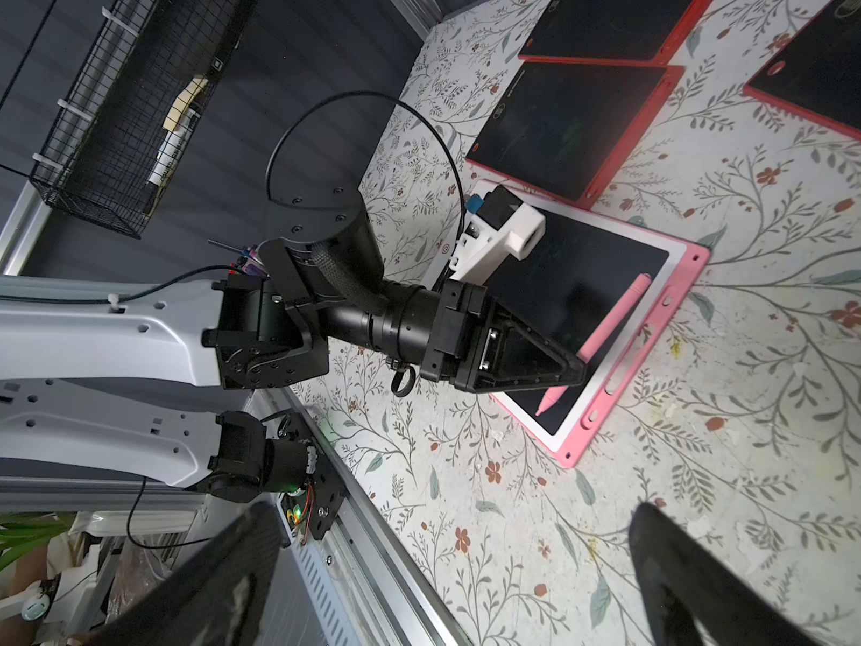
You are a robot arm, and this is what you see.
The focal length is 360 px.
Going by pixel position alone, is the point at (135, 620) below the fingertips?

yes

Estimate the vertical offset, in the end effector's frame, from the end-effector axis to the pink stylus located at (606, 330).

4.3 centimeters down

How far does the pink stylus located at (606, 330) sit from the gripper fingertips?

roughly 21.6 centimeters

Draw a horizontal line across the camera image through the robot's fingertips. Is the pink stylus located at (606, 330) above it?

yes

